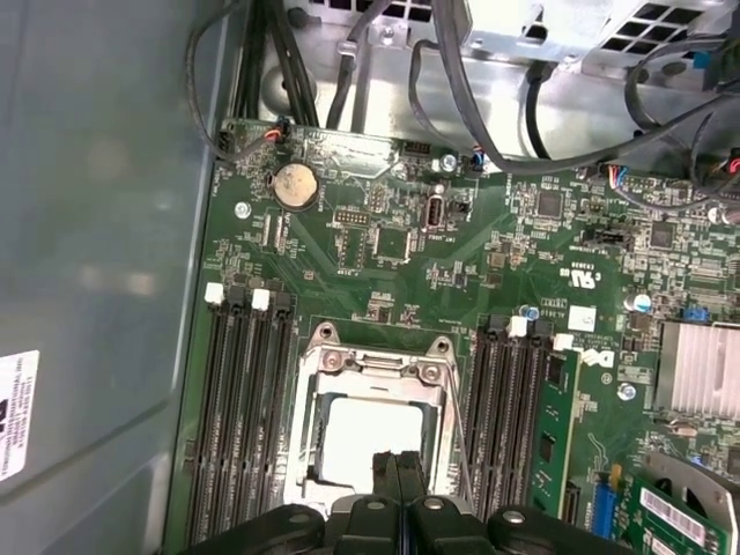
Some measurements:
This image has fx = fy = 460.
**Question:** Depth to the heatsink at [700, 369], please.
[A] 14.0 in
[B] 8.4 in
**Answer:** B

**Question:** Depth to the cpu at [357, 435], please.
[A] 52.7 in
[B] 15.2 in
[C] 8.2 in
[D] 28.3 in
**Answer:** C

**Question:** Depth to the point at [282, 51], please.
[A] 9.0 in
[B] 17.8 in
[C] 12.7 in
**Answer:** A

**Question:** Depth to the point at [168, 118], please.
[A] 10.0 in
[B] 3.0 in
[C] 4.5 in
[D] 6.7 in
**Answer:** D

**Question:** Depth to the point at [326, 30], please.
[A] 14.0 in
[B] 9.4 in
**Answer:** B

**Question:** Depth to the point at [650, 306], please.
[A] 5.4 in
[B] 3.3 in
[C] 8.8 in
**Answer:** C

